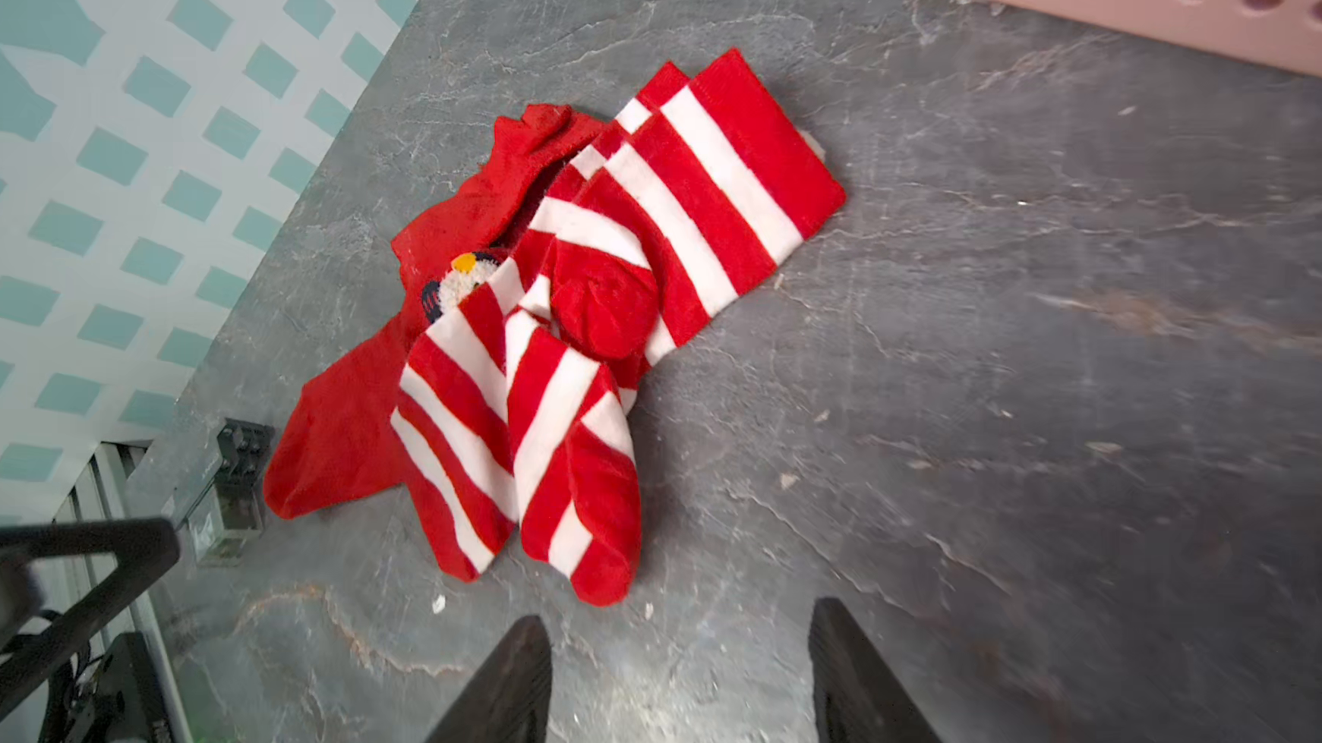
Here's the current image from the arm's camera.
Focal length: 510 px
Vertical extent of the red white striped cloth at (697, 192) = 44 mm.
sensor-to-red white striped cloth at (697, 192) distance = 211 mm.
